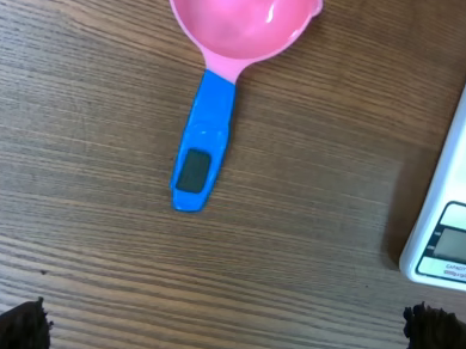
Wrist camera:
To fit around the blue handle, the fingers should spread 0.025 metres.
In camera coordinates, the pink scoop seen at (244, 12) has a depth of 0.215 metres.
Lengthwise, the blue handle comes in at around 0.079 metres.
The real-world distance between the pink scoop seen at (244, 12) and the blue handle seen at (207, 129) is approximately 0.070 metres.
